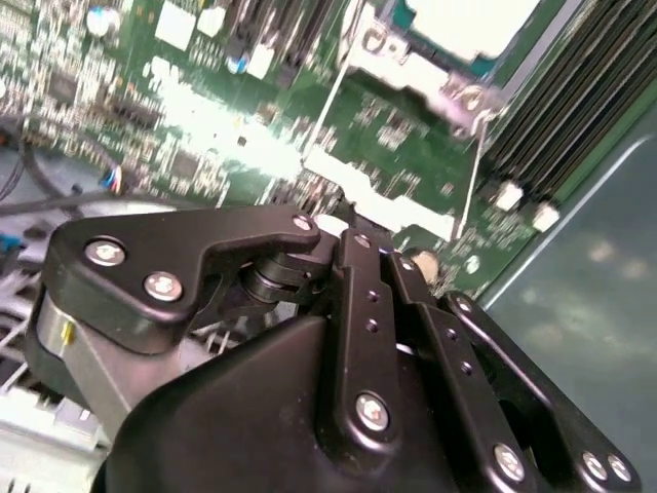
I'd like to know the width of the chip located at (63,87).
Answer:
about 1.2 centimetres
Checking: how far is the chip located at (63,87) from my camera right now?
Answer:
about 17.2 centimetres
